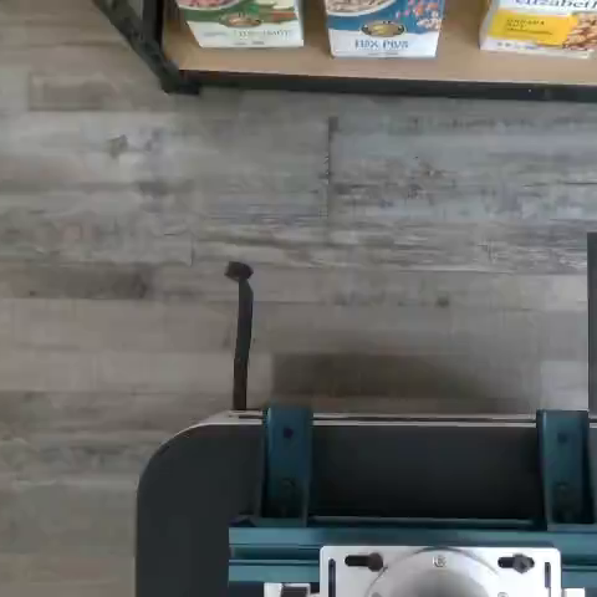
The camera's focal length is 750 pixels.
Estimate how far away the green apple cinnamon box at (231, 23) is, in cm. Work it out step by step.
Real size: about 12.7 cm
Endpoints: (187, 23), (301, 23)
Apparent size = 301 - 187 = 114 px
Depth = focal length * real size / apparent size = 750 * 12.7 / 114 = 83.6 cm
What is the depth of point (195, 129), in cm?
99.6
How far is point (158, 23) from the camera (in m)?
0.890
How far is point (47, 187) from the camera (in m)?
1.000
